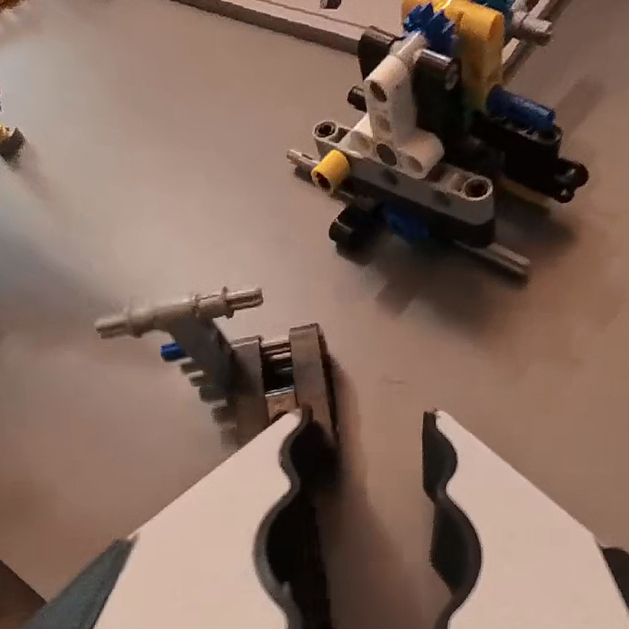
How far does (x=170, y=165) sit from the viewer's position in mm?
244

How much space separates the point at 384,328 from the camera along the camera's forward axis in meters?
0.184

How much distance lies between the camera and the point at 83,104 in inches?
10.78

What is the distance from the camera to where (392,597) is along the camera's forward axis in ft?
0.454

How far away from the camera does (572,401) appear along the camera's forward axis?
6.18 inches

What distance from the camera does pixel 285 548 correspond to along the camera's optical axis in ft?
0.324

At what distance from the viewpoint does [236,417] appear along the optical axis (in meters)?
0.176

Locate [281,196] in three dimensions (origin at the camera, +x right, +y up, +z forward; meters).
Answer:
(-0.009, 0.033, 0.223)

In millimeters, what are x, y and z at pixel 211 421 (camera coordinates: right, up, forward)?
(-28, -32, 180)

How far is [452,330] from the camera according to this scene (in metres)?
0.178

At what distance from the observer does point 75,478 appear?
0.588 ft
